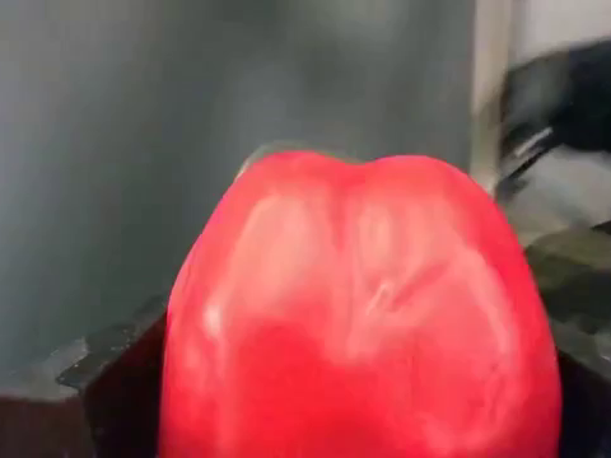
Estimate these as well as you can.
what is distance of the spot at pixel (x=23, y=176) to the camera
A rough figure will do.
Estimated at 33 cm.
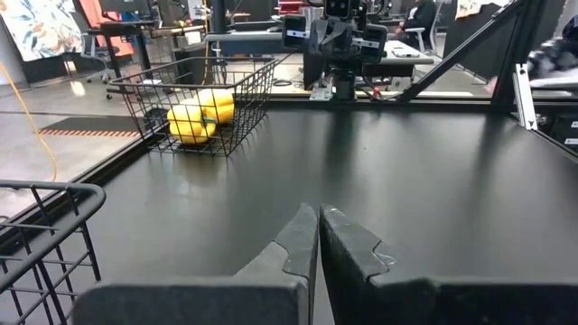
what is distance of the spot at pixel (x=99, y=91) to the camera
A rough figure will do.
Estimated at 434 cm.
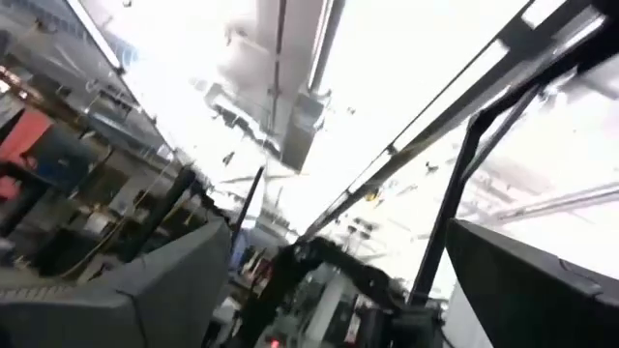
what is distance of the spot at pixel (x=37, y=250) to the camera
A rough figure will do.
Estimated at 345 cm.
